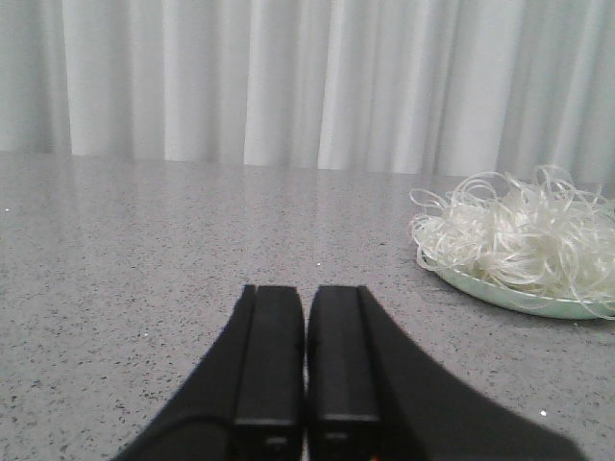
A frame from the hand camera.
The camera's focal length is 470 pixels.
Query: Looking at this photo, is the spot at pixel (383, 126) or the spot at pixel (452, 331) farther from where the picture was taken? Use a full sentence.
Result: Of the two, the spot at pixel (383, 126) and the spot at pixel (452, 331), the farther is the spot at pixel (383, 126).
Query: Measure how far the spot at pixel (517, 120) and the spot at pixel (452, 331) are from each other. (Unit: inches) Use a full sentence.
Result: The spot at pixel (517, 120) and the spot at pixel (452, 331) sit about 23.5 in from each other.
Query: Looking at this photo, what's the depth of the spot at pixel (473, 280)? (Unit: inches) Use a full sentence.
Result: The spot at pixel (473, 280) is at a depth of 14.1 in.
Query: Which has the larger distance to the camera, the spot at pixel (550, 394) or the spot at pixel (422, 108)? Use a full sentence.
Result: In this photo, of the spot at pixel (550, 394) and the spot at pixel (422, 108), the more distant one is the spot at pixel (422, 108).
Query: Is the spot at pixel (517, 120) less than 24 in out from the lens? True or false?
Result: False
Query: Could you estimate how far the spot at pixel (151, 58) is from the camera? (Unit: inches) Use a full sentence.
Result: The camera is separated from the spot at pixel (151, 58) by 29.8 in.
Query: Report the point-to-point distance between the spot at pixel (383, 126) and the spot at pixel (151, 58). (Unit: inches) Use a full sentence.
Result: Between the spot at pixel (383, 126) and the spot at pixel (151, 58), the distance is 15.5 in.
